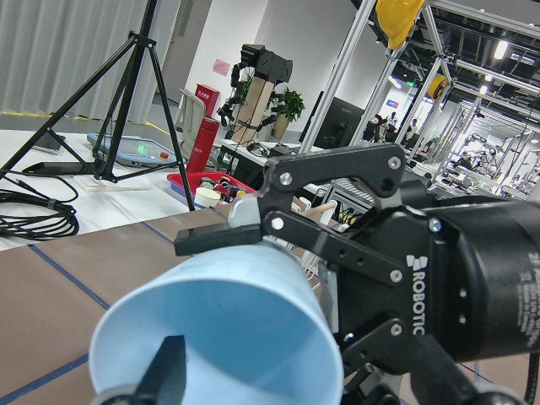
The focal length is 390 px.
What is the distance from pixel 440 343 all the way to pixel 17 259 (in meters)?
0.602

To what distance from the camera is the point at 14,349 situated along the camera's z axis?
0.440 meters

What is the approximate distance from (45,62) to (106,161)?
3.111m

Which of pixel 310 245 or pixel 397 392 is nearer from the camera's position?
pixel 310 245

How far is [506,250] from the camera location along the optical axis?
0.544ft

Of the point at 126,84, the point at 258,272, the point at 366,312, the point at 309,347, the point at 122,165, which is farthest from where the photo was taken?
the point at 122,165

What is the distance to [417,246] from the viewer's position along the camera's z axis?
0.581ft

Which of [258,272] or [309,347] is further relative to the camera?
[309,347]

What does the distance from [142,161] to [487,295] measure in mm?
1279

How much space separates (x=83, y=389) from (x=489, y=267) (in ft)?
1.441

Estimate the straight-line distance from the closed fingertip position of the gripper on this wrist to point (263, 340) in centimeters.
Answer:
2.7

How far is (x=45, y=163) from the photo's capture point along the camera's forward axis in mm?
1014

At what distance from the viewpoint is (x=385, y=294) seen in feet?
0.585

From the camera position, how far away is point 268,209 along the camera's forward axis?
0.551ft

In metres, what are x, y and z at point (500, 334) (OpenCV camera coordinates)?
(0.095, 0.054, 0.162)

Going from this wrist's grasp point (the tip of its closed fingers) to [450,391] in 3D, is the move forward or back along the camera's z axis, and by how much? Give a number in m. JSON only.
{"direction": "back", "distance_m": 0.045}

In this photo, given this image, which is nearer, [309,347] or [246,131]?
[309,347]

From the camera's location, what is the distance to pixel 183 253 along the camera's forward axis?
163 millimetres

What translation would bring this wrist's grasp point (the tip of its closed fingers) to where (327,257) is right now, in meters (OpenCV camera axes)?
(0.012, -0.034, 0.008)

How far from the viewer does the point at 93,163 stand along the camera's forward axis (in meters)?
1.127

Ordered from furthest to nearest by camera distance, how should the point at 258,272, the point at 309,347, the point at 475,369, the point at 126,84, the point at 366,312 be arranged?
the point at 126,84
the point at 475,369
the point at 366,312
the point at 309,347
the point at 258,272

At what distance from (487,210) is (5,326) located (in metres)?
0.523

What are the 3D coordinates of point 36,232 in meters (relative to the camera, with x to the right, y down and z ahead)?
(-0.458, 0.055, 0.760)

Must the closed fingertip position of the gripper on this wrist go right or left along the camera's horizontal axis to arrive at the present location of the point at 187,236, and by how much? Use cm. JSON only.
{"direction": "left", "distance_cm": 4.7}

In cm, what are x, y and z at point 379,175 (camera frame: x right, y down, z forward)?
(4.7, -1.3, 17.3)

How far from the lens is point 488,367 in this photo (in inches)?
32.79

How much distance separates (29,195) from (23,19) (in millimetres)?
3090
